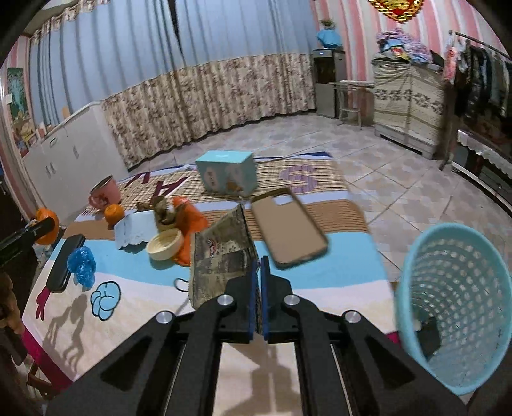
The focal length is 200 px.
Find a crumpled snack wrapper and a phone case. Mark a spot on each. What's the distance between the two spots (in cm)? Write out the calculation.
Crumpled snack wrapper: at (221, 259), depth ≈ 14.1 cm
Phone case: at (287, 230), depth ≈ 26.8 cm
Gap across the image ≈ 6.8 cm
Depth gap = 26.8 - 14.1 = 12.7 cm
Straight-line distance = √(gap across the image² + depth gap²) = √(6.8² + 12.7²) = 14.4 cm
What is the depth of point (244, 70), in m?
2.036
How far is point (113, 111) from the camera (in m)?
1.535
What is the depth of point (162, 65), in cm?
155.5
